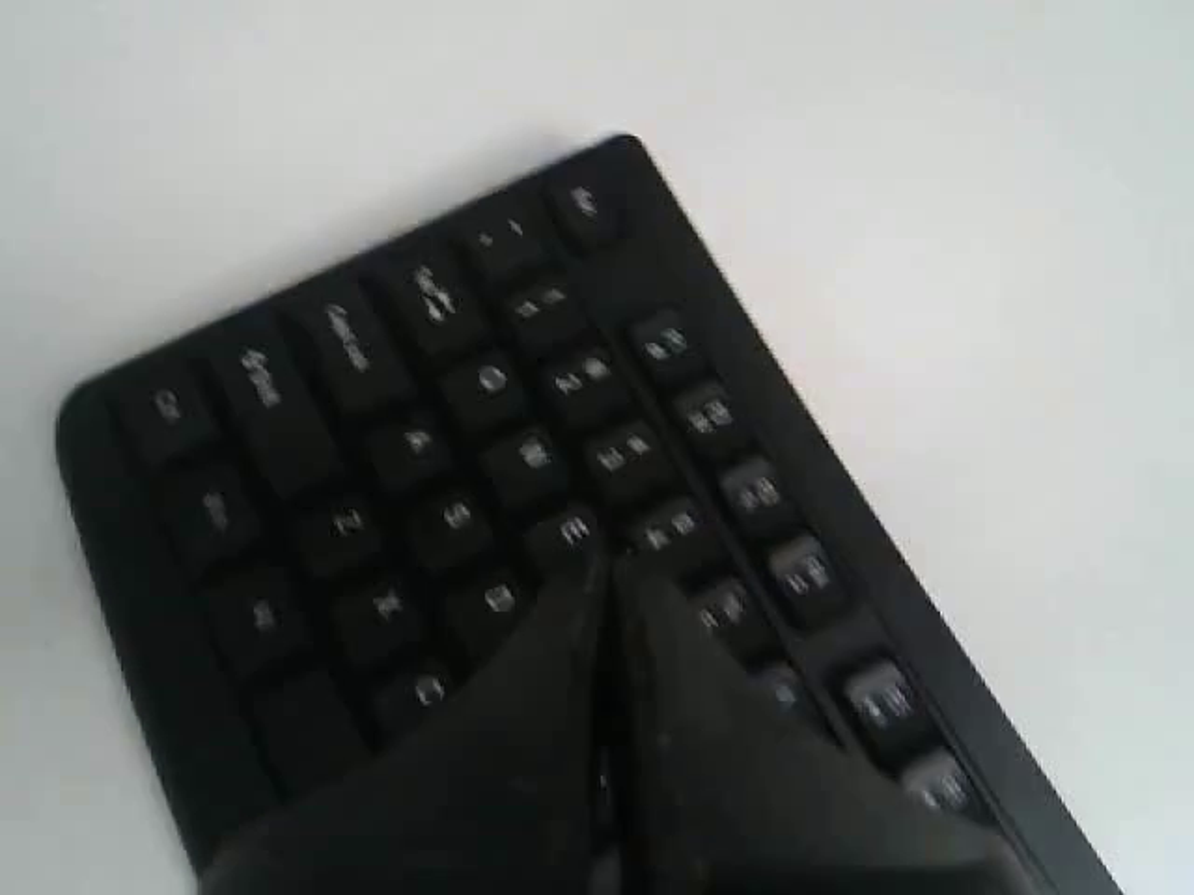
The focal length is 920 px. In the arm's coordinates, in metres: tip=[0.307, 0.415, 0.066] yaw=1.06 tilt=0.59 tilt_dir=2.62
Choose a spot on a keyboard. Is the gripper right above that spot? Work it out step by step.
Keyboard: at (329, 489)
Going straight down, the gripper lands at: (593, 652)
Offset right in the picture ~ -0.053 m
Offset up in the picture ~ 0.031 m
Picture right, in the arm's axes = (cos(yaw), sin(yaw)) = (cos(1.06), sin(1.06)) = (0.489, 0.872)
Picture up, in the arm's axes = (-sin(yaw), cos(yaw)) = (-0.872, 0.489)
Move = offset right * picture right + offset up * picture up = -0.053 * (0.489, 0.872) + 0.031 * (-0.872, 0.489) = (-0.053, -0.031) m
Target = tip + move = (0.307, 0.415) + (-0.053, -0.031) = (0.254, 0.384) m
Distance to move = sqrt((-0.053)**2 + (-0.031)**2) = 0.061 m
Lined up (within 0.02 m)? 0.061 >= 0.02, so no
